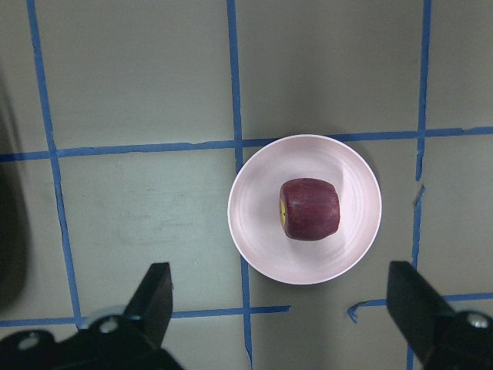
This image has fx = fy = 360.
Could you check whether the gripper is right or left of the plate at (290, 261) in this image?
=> Left
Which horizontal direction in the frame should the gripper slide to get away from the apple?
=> Left
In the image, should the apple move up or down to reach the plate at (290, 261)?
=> Down
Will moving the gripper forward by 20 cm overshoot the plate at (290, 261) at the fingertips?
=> No
